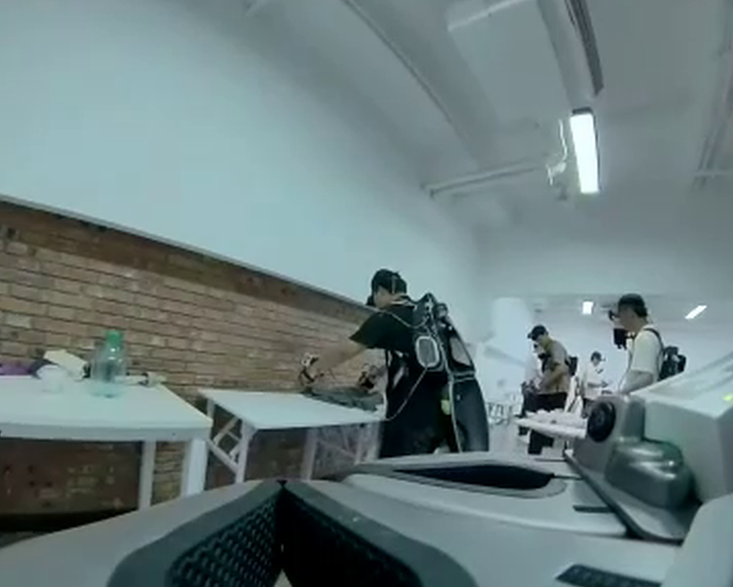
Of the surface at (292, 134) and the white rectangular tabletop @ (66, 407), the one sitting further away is the surface at (292, 134).
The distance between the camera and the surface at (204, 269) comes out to 1.40 m.
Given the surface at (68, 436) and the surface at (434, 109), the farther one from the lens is the surface at (434, 109).
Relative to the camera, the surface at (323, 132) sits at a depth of 1.96 m.
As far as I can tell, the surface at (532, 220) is 4.05 m from the camera.
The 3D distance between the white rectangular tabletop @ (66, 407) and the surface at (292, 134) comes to 1.78 m.
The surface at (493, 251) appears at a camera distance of 4.24 m.
